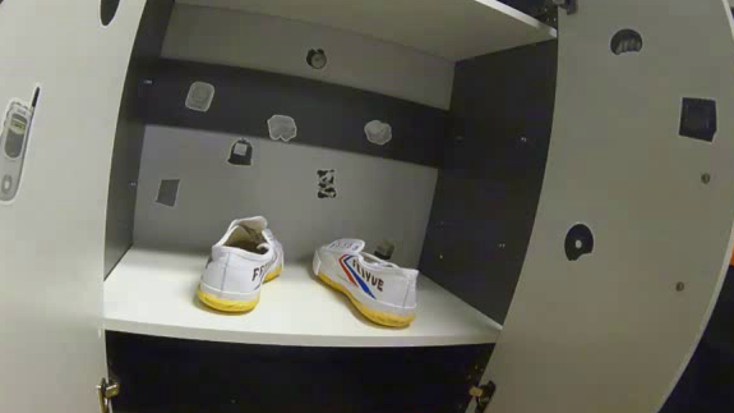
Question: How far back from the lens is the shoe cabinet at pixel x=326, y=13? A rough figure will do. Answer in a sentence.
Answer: The shoe cabinet at pixel x=326, y=13 lies at roughly 0.55 metres from the camera.

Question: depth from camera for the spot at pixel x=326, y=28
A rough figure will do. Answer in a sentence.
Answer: The scene depth at the spot at pixel x=326, y=28 is 0.61 metres.

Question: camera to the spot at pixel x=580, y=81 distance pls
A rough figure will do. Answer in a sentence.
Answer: Measured from the camera, the spot at pixel x=580, y=81 is 0.41 metres away.

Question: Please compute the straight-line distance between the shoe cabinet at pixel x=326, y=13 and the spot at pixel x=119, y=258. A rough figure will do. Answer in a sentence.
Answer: The Euclidean distance from the shoe cabinet at pixel x=326, y=13 to the spot at pixel x=119, y=258 measures 0.50 metres.

